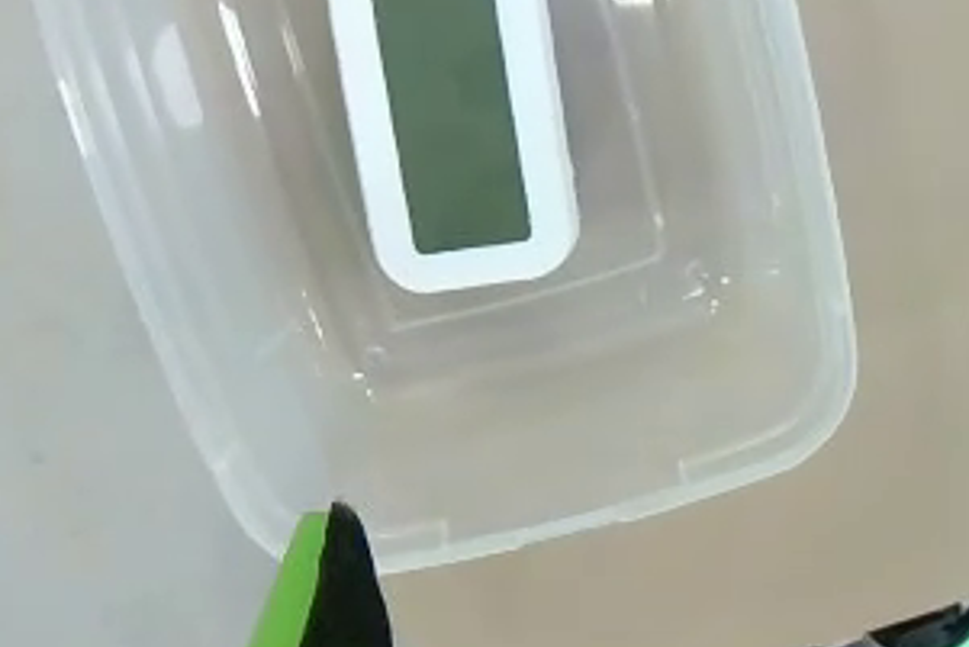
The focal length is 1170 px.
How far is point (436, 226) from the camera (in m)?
0.391
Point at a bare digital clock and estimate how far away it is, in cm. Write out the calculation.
Position in the image: (449, 82)
Opposite edges: (347, 104), (556, 69)
Span in the image = sqrt((556 - 347)**2 + (104 - 69)**2) = 212 px
Real span ~ 7.1 cm
Depth = focal length * real span / span in the image = 1170 * 7.1 / 212 = 39.2 cm
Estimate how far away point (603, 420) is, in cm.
46.4
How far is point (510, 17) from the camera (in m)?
0.373
